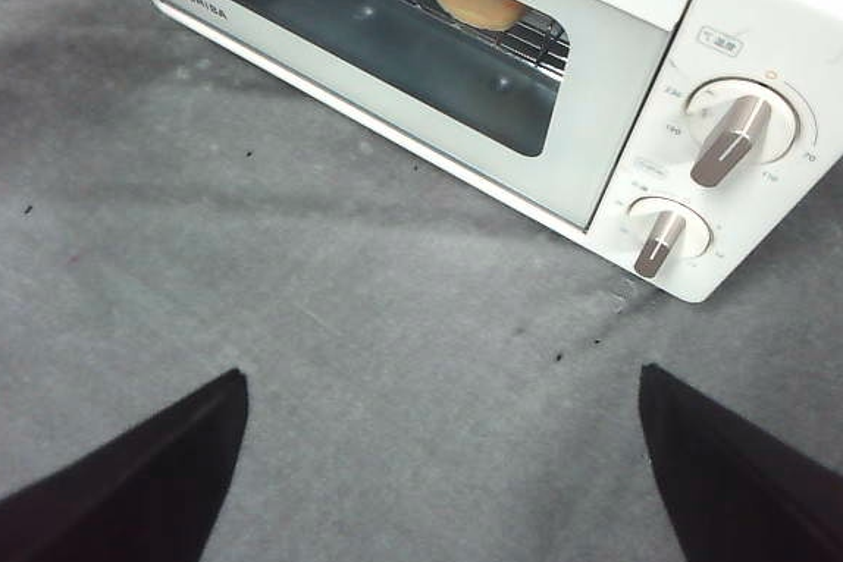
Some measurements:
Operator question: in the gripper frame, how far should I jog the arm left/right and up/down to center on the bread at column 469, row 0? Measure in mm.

11 millimetres right; 61 millimetres up

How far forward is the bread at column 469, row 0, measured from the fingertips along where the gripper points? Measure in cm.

approximately 20.2 centimetres

